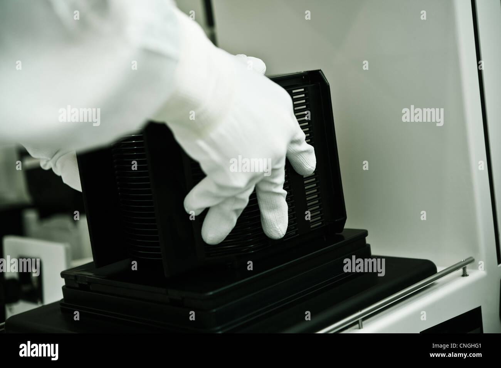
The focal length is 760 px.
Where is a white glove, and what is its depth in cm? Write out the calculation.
Pixel: (233, 134)
Edges: (179, 12), (269, 236)
Apparent size = sqrt((269 - 179)^2 + (236 - 12)^2) = 241 px
Actual size ≈ 20.3 cm
Depth = focal length * actual size / apparent size = 760 * 20.3 / 241 = 64.0 cm
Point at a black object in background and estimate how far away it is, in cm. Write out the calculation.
Pixel: (162, 194)
Edges: (88, 218), (338, 168)
Apparent size = sqrt((338 - 88)^2 + (218 - 168)^2) = 255 px
Actual size ≈ 25.9 cm
Depth = focal length * actual size / apparent size = 760 * 25.9 / 255 = 77.2 cm
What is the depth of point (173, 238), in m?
0.722
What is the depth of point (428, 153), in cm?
91.2
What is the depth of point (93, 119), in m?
0.538
